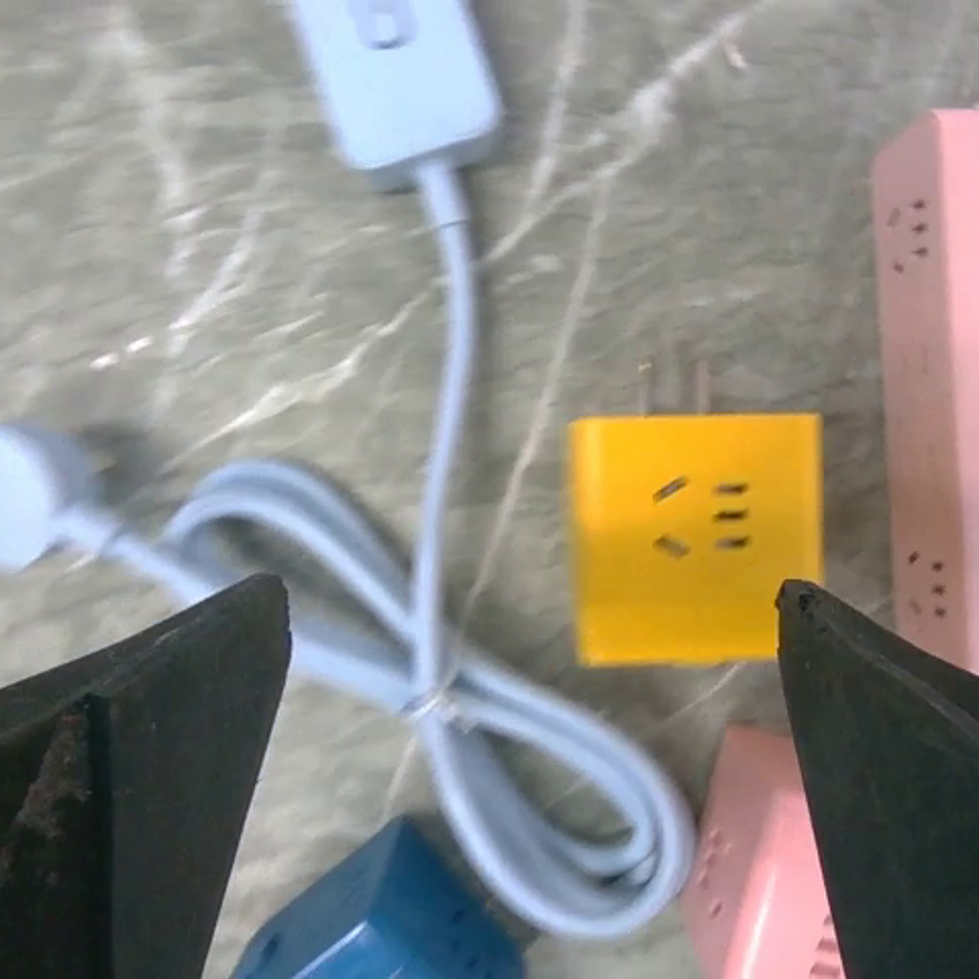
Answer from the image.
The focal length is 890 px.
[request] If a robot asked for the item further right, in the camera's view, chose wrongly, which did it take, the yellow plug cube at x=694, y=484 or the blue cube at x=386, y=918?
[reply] the blue cube
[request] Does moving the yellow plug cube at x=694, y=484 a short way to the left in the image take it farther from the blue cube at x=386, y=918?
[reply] no
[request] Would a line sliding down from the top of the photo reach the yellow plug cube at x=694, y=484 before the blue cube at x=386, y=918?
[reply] yes
